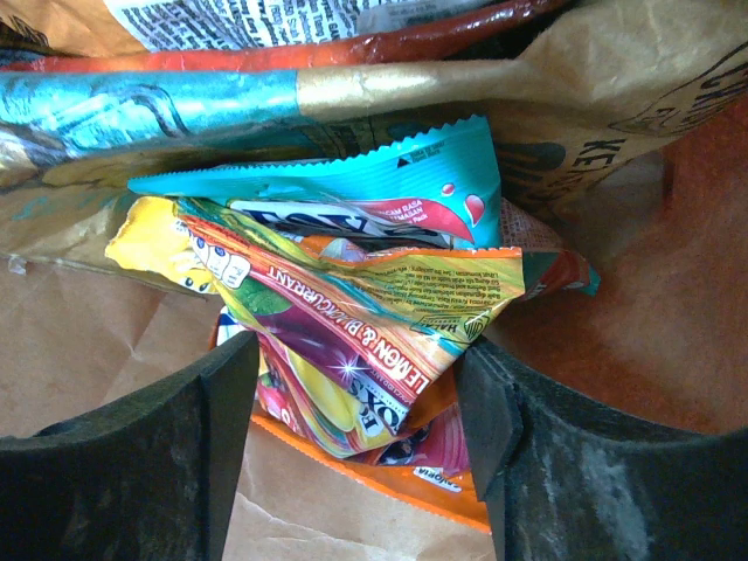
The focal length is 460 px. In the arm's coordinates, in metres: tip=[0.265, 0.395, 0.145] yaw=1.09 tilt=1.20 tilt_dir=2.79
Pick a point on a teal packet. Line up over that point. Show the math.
Teal packet: pixel (351, 187)
Going straight down, the gripper lands at: (355, 339)
Offset right in the picture ≈ 0.017 m
Offset up in the picture ≈ 0.026 m
Picture right, in the arm's axes = (cos(yaw), sin(yaw)) = (cos(1.09), sin(1.09)) = (0.462, 0.887)
Picture up, in the arm's axes = (-sin(yaw), cos(yaw)) = (-0.887, 0.462)
Move = offset right * picture right + offset up * picture up = 0.017 * (0.462, 0.887) + 0.026 * (-0.887, 0.462) = (-0.015, 0.027) m
New position = tip + move = (0.265, 0.395) + (-0.015, 0.027) = (0.250, 0.422) m
Distance to move = sqrt((-0.015)^2 + 0.027^2) = 0.031 m
Lined up before the move (within 0.02 m)? 0.031 >= 0.02, so no
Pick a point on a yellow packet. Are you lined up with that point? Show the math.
Yellow packet: pixel (351, 304)
Going straight down, the gripper lands at: (355, 339)
Offset right in the picture ≈ 0.008 m
Offset up in the picture ≈ 0.005 m
Picture right, in the arm's axes = (cos(yaw), sin(yaw)) = (cos(1.09), sin(1.09)) = (0.462, 0.887)
Picture up, in the arm's axes = (-sin(yaw), cos(yaw)) = (-0.887, 0.462)
Move = offset right * picture right + offset up * picture up = 0.008 * (0.462, 0.887) + 0.005 * (-0.887, 0.462) = (-0.001, 0.009) m
New position = tip + move = (0.265, 0.395) + (-0.001, 0.009) = (0.264, 0.404) m
Distance to move = sqrt((-0.001)^2 + 0.009^2) = 0.009 m
Lined up (within 0.02 m)? 0.009 < 0.02, so yes
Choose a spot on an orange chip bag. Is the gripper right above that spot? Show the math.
Orange chip bag: pixel (292, 23)
Going straight down, the gripper lands at: (355, 339)
Offset right in the picture ≈ 0.010 m, ignoring height (the point only appears left of the landing spot because of the viewpoint)
Offset up in the picture ≈ 0.059 m
Picture right, in the arm's axes = (cos(yaw), sin(yaw)) = (cos(1.09), sin(1.09)) = (0.462, 0.887)
Picture up, in the arm's axes = (-sin(yaw), cos(yaw)) = (-0.887, 0.462)
Move = offset right * picture right + offset up * picture up = 0.010 * (0.462, 0.887) + 0.059 * (-0.887, 0.462) = (-0.048, 0.036) m
New position = tip + move = (0.265, 0.395) + (-0.048, 0.036) = (0.217, 0.431) m
Distance to move = sqrt((-0.048)^2 + 0.036^2) = 0.060 m
Lined up (within 0.02 m)? 0.060 >= 0.02, so no
